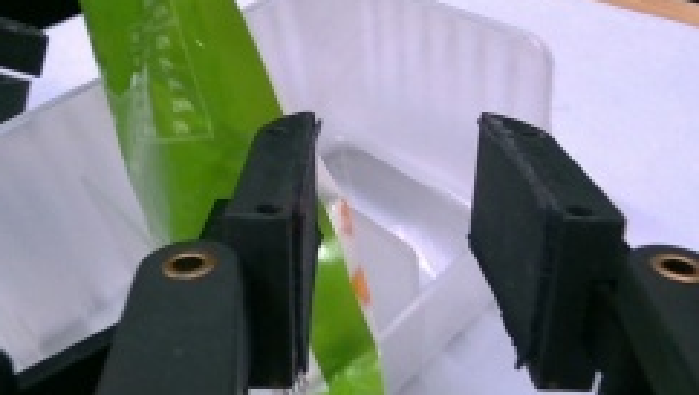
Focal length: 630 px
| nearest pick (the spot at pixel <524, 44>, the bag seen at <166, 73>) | The bag seen at <166, 73>. |
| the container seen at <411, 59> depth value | 27.5 centimeters. |
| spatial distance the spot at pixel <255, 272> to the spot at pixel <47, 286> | 21.1 centimeters. |
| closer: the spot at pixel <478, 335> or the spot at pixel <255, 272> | The spot at pixel <255, 272>. |
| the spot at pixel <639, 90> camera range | 34.2 centimeters. |
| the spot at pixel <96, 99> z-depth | 23.4 centimeters. |
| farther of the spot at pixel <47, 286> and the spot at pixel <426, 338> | The spot at pixel <47, 286>. |
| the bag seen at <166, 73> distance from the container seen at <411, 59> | 15.6 centimeters. |
